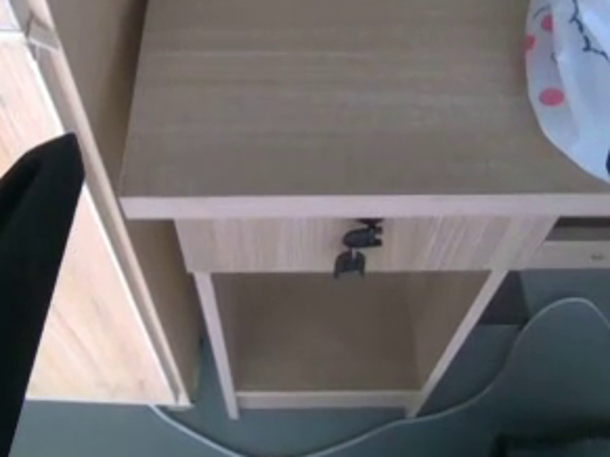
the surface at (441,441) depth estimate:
111.1 cm
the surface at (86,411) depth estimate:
110.5 cm
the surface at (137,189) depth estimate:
47.2 cm
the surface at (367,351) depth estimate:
105.8 cm
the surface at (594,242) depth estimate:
58.6 cm
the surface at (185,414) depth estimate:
111.4 cm
